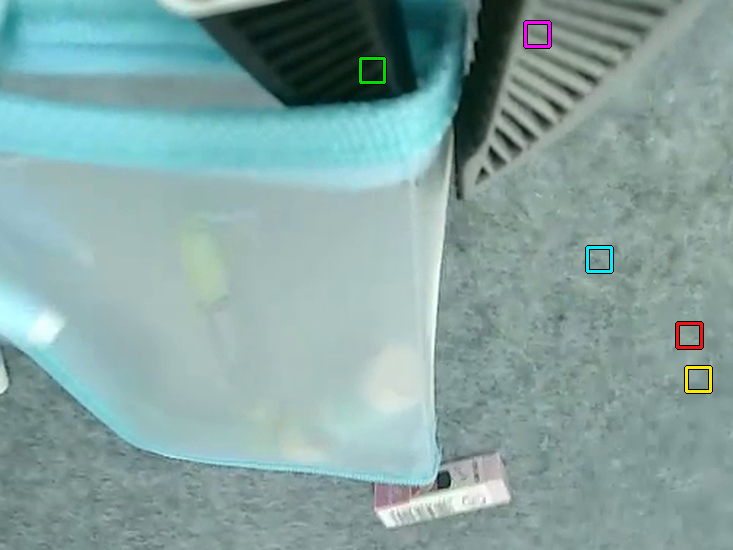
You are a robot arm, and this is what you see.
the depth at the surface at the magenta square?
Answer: 8.4 centimeters.
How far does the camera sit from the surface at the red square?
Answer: 21.9 centimeters.
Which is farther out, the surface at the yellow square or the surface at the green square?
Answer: The surface at the yellow square.
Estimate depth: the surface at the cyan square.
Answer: 20.6 centimeters.
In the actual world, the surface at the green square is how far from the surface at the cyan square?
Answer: 13.7 centimeters.
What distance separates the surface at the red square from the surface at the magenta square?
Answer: 16.8 centimeters.
